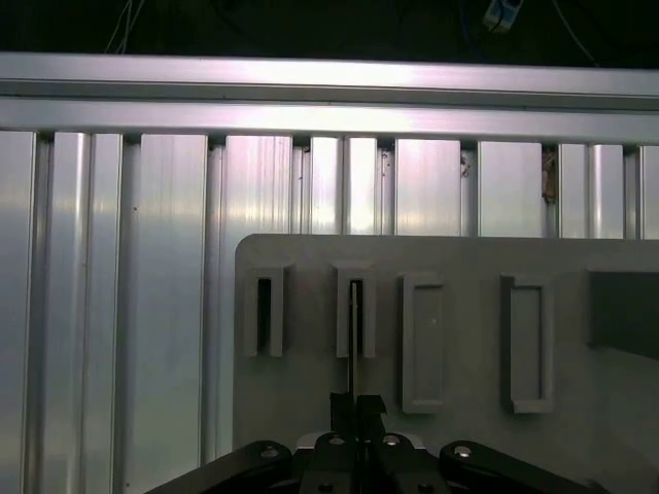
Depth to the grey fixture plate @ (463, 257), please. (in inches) 7.2 inches.
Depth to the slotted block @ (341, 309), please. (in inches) 6.6 inches.
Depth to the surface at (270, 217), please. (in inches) 7.5 inches.
